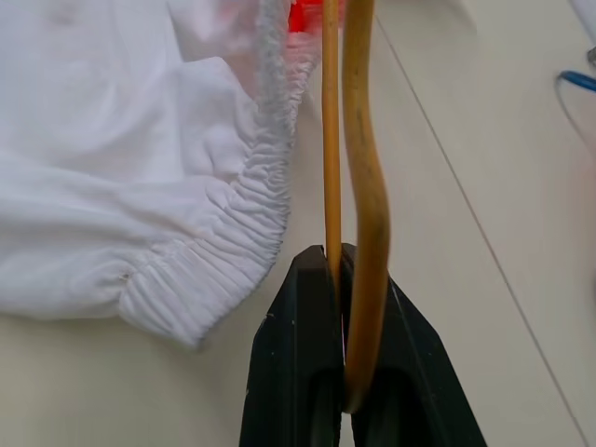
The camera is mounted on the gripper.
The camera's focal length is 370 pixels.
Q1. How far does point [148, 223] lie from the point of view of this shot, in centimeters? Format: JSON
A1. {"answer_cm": 9.6}

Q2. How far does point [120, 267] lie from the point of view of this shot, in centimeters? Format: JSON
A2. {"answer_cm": 9.5}

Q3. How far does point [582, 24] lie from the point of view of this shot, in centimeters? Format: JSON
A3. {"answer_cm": 48.0}

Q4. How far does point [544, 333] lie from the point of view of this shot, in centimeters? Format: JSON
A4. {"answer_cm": 22.1}

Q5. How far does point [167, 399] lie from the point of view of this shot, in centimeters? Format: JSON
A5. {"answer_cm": 10.7}

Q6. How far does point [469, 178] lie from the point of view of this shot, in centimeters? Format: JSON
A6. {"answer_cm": 24.1}

